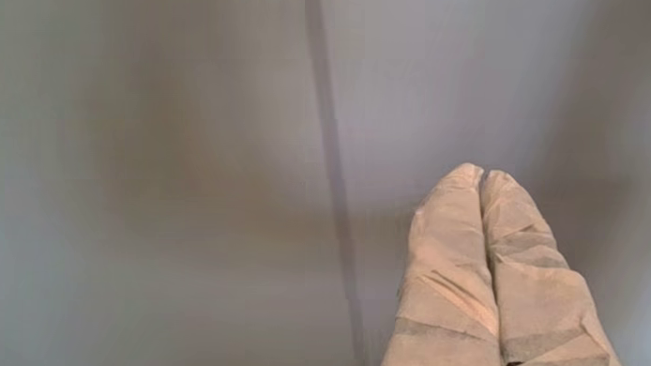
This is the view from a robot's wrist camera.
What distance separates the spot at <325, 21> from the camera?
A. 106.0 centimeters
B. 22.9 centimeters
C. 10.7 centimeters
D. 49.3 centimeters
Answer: D
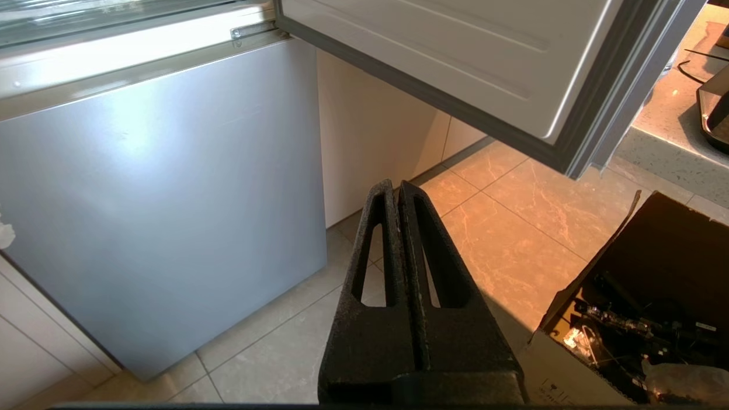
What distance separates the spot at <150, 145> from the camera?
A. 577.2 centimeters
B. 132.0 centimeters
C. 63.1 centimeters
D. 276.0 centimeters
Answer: C
